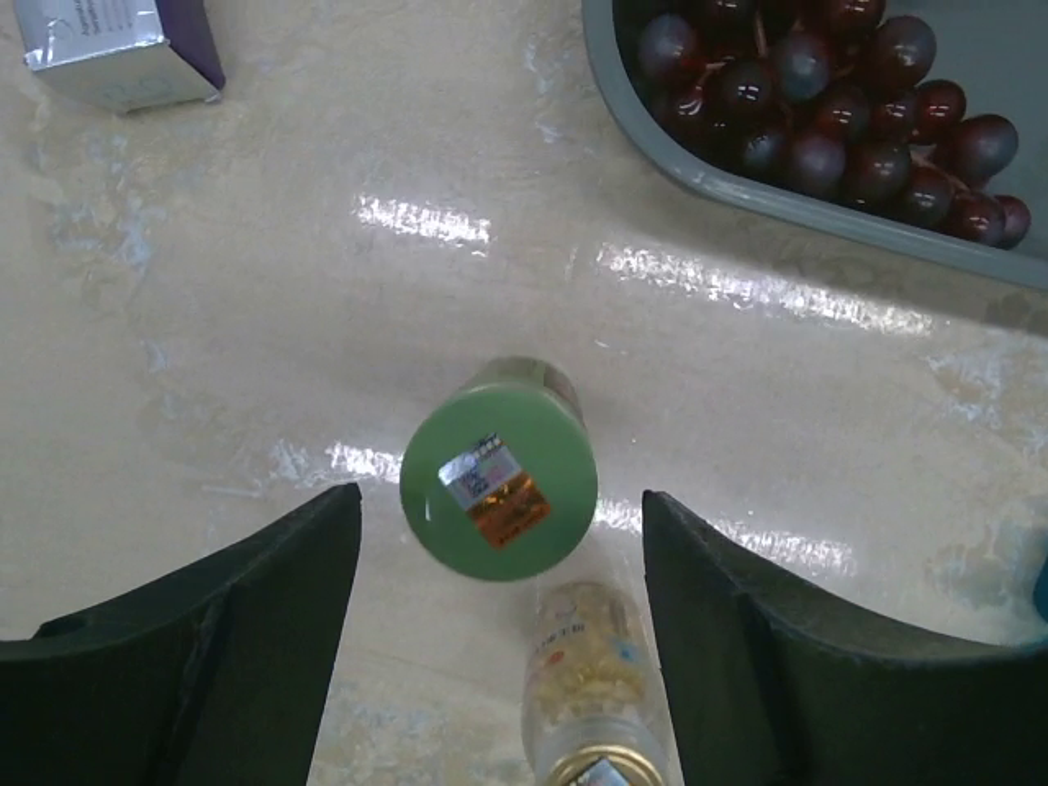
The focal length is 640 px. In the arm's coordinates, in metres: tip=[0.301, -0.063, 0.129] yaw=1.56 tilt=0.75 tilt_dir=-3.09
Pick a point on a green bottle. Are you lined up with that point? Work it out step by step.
Green bottle: at (500, 467)
Where the gripper would land, going straight down: (502, 494)
Offset right in the image ≈ 0.000 m
Offset up in the image ≈ 0.007 m
Image right, in the arm's axes = (cos(yaw), sin(yaw)) = (cos(1.56), sin(1.56)) = (0.011, 1.000)
Image up, in the arm's axes = (-sin(yaw), cos(yaw)) = (-1.000, 0.011)
Move = offset right * image right + offset up * image up = 0.000 * (0.011, 1.000) + 0.007 * (-1.000, 0.011) = (-0.007, 0.000) m
New position = tip + move = (0.301, -0.063) + (-0.007, 0.000) = (0.294, -0.063) m
Length of the move = sqrt((-0.007)^2 + 0.000^2) = 0.007 m
Lined up (within 0.02 m)? 0.007 < 0.02, so yes
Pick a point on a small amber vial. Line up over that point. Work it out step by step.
Small amber vial: at (591, 688)
Where the gripper would land, going straight down: (502, 494)
Offset right in the image ≈ 0.026 m
Offset up in the image ≈ -0.071 m
Image right, in the arm's axes = (cos(yaw), sin(yaw)) = (cos(1.56), sin(1.56)) = (0.011, 1.000)
Image up, in the arm's axes = (-sin(yaw), cos(yaw)) = (-1.000, 0.011)
Move = offset right * image right + offset up * image up = 0.026 * (0.011, 1.000) + (-0.071) * (-1.000, 0.011) = (0.071, 0.025) m
New position = tip + move = (0.301, -0.063) + (0.071, 0.025) = (0.372, -0.038) m
Length of the move = sqrt(0.071^2 + 0.025^2) = 0.075 m
Lined up already (within 0.02 m)? 0.075 >= 0.02, so no
